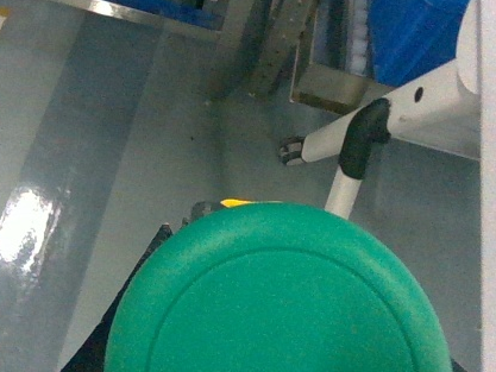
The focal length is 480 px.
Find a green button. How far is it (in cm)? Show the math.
Position in the image: (277, 316)
Endpoints: (119, 306), (431, 306)
Apparent size = 431 - 119 = 312 px
True size ≈ 4.1 cm
Distance from the camera = focal length · true size / apparent size = 480 · 4.1 / 312 = 6.3 cm
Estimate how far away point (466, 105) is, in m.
0.433
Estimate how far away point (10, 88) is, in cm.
103.1
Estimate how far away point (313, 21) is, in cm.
77.2
